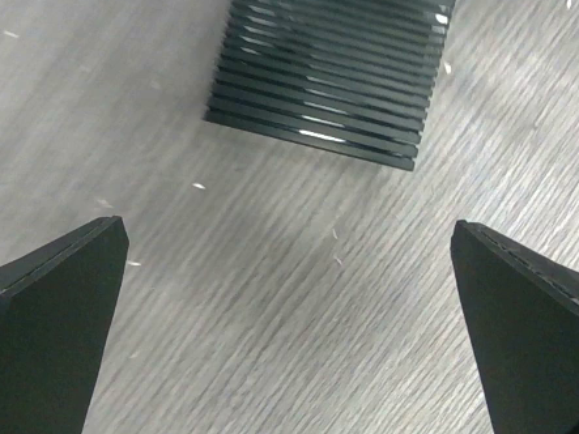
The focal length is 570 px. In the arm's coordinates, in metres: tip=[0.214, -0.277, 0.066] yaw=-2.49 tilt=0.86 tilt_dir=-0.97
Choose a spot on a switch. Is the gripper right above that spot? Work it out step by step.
Switch: at (339, 46)
Where the gripper would land: (279, 216)
Error right in the image ≈ 0.016 m
Error up in the image ≈ 0.053 m
Image right, in the arm's axes = (cos(yaw), sin(yaw)) = (cos(-2.49), sin(-2.49)) = (-0.795, -0.606)
Image up, in the arm's axes = (-sin(yaw), cos(yaw)) = (0.606, -0.795)
Move = error right · image right + error up · image up = 0.016 · (-0.795, -0.606) + 0.053 · (0.606, -0.795) = (0.019, -0.052) m
New position = tip + move = (0.214, -0.277) + (0.019, -0.052) = (0.233, -0.329) m
Length of the move = √(0.019² + (-0.052)²) = 0.055 m
Lined up (within 0.02 m)? 0.055 ≥ 0.02, so no
